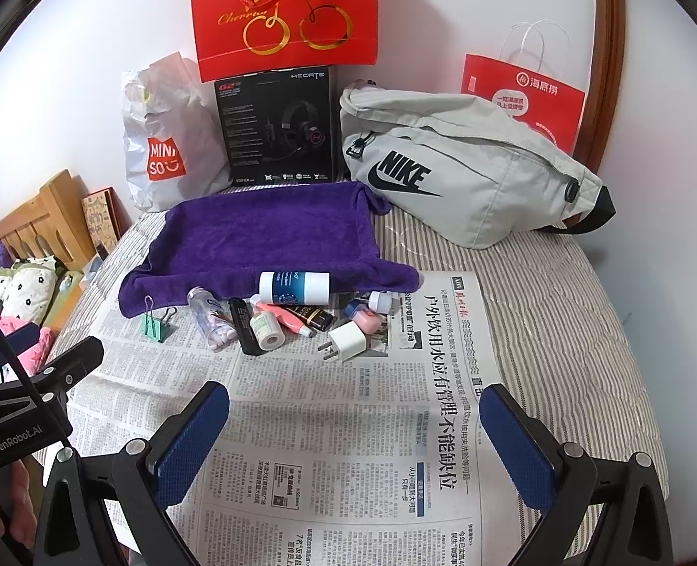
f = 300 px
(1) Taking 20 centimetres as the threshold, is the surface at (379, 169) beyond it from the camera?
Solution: Yes.
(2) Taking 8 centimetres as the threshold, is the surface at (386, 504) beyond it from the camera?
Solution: Yes.
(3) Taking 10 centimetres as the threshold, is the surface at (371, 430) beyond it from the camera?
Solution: Yes.
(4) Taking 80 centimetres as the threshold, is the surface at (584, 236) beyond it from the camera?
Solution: No.
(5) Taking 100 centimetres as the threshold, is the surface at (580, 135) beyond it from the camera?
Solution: No.
